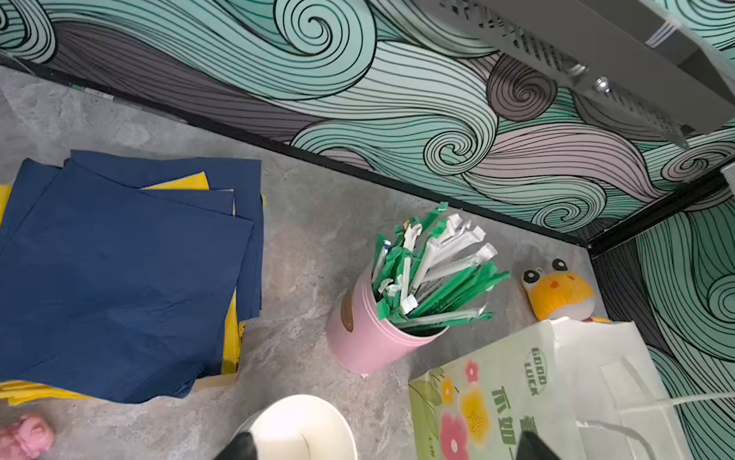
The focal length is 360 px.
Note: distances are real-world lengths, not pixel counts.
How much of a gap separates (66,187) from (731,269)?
1.00 m

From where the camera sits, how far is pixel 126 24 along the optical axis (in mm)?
484

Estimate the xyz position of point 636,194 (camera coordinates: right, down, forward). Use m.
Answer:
(0.573, -0.069, 0.728)

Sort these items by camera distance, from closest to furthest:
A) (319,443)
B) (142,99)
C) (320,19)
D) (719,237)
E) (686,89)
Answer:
(319,443) < (686,89) < (320,19) < (142,99) < (719,237)

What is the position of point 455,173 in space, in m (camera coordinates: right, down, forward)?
(0.174, -0.102, 0.695)

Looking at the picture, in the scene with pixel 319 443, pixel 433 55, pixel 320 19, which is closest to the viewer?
pixel 319 443

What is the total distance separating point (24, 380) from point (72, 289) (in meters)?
0.08

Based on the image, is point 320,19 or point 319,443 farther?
point 320,19

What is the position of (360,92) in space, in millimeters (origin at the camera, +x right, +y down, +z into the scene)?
(-10, -198, 561)

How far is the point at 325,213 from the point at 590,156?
1.657 ft

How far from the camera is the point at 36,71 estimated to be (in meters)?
0.52

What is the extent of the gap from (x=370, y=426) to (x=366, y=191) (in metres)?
0.35

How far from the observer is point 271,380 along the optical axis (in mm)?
429

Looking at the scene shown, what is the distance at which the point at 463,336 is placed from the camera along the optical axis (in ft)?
1.85

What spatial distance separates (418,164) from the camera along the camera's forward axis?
675 millimetres

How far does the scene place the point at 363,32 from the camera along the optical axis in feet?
1.60

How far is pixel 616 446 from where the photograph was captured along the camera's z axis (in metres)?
0.32

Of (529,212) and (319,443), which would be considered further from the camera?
(529,212)

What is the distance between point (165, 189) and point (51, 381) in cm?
20.3

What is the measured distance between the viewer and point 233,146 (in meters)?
0.57

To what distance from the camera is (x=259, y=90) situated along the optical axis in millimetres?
557

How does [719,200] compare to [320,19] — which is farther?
[719,200]

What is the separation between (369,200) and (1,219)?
0.44 meters
